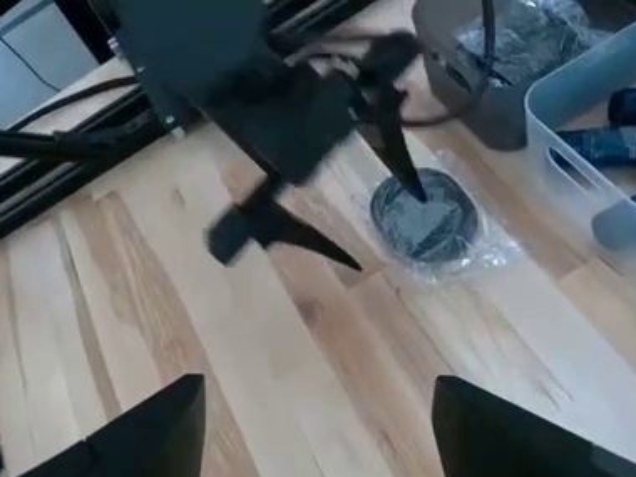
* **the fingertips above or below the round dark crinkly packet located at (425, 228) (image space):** below
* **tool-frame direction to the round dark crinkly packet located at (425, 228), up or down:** down
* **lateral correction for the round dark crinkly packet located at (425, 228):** right
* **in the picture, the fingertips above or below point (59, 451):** above
